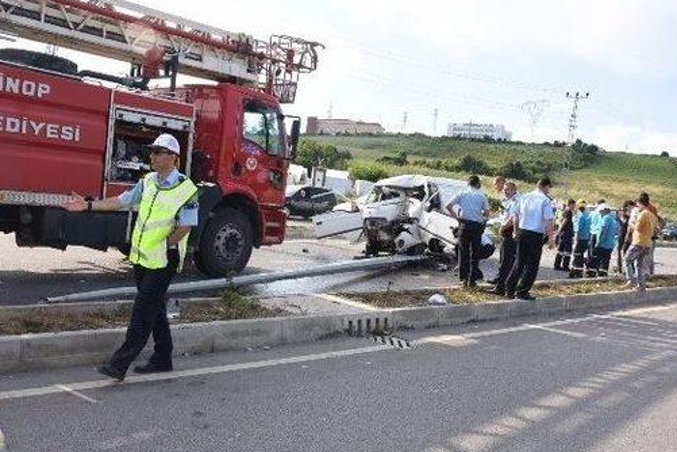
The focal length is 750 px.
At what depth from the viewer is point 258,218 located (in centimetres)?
1066

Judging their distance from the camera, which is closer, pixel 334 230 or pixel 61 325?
pixel 61 325

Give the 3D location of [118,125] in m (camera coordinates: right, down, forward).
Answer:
(-2.64, -1.21, 9.07)

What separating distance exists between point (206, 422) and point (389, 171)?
58.3 meters

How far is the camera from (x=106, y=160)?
896cm

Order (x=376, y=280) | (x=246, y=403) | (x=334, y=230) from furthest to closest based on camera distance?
(x=334, y=230) → (x=376, y=280) → (x=246, y=403)

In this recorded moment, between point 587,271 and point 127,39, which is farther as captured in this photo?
point 587,271

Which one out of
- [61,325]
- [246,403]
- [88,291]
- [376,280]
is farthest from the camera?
[376,280]

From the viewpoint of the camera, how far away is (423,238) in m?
14.2

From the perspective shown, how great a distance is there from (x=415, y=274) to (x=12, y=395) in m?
9.43

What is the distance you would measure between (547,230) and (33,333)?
6.83 m

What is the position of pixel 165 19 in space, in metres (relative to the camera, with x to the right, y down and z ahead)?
(-2.40, -2.86, 10.43)

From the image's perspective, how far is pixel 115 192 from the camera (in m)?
9.14

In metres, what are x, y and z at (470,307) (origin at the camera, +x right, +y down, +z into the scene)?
(1.63, 1.00, 9.26)

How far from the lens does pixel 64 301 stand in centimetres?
715

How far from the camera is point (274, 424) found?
4.76m

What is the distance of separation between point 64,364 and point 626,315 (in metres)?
8.30

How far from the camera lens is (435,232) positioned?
13.9m

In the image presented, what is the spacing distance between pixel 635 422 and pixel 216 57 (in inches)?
315

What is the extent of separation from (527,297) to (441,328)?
2214 millimetres

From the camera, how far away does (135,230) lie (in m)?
5.44

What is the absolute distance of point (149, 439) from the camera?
14.1 ft

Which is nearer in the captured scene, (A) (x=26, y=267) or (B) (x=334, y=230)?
(A) (x=26, y=267)
